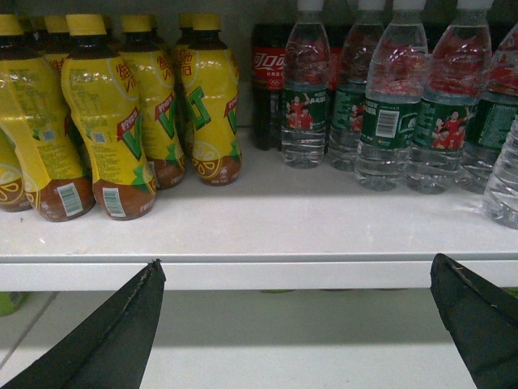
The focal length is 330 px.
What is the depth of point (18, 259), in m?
0.317
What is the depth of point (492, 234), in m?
0.346
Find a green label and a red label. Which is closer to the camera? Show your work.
Green label: at (389, 123), depth ≈ 37.7 cm
Red label: at (269, 58), depth ≈ 46.2 cm
Comparison: 37.7 < 46.2
Closer: green label
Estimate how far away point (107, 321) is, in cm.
7.2
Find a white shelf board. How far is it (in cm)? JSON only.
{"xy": [286, 227], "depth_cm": 36.0}
